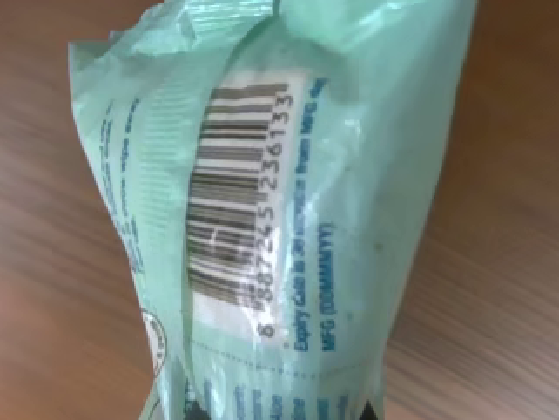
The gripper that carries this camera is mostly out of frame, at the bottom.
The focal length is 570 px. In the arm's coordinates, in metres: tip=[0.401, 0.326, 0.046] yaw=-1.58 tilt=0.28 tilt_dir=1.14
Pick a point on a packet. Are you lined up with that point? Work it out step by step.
Packet: at (265, 101)
Where the gripper would land: (322, 279)
Error right in the image ≈ 0.002 m
Error up in the image ≈ 0.052 m
Image right, in the arm's axes = (cos(yaw), sin(yaw)) = (cos(-1.58), sin(-1.58)) = (-0.009, -1.000)
Image up, in the arm's axes = (-sin(yaw), cos(yaw)) = (1.000, -0.009)
Move = error right × image right + error up × image up = 0.002 × (-0.009, -1.000) + 0.052 × (1.000, -0.009) = (0.052, -0.002) m
Target = tip + move = (0.401, 0.326) + (0.052, -0.002) = (0.453, 0.324) m
Length of the move = √(0.052² + (-0.002)²) = 0.052 m
Lined up (within 0.02 m)? 0.052 ≥ 0.02, so no
